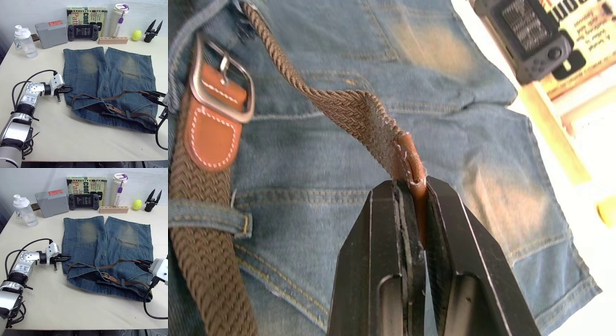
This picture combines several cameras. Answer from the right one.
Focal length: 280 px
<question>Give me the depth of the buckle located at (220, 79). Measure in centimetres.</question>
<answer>15.8 centimetres.</answer>
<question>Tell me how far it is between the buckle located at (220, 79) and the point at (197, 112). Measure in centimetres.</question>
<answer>2.7 centimetres.</answer>
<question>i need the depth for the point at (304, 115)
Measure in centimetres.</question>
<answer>21.1 centimetres.</answer>
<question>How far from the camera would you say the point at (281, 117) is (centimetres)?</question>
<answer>20.0 centimetres.</answer>
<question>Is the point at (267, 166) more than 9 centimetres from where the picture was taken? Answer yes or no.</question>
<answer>Yes.</answer>
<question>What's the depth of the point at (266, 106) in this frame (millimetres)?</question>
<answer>195 millimetres.</answer>
